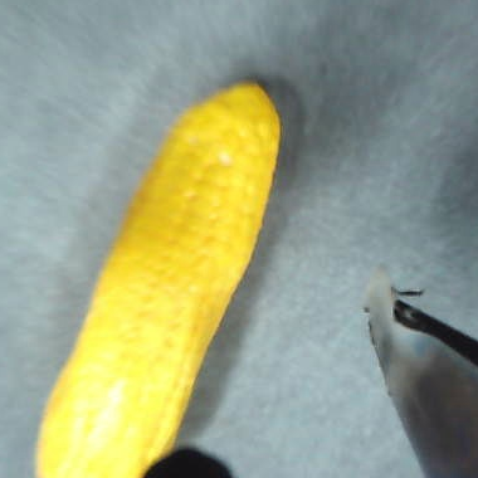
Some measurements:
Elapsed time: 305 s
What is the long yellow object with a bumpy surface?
It looks like an ear of corn, possibly a toy one.
The corn near (169,286): how far in front of the fingers, along the direction the hand points? Report lengths in cm. Answer in JSON.
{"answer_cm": 2.0}
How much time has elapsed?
305 seconds
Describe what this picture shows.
A yellow ear of corn lies on a plain blue-grey surface, running from the upper middle down to the lower left. Part of a grey, pointed gripper finger shows at the lower right, and a dark rounded tip pokes in at the bottom edge.
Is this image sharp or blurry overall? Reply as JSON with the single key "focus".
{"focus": "blurry"}
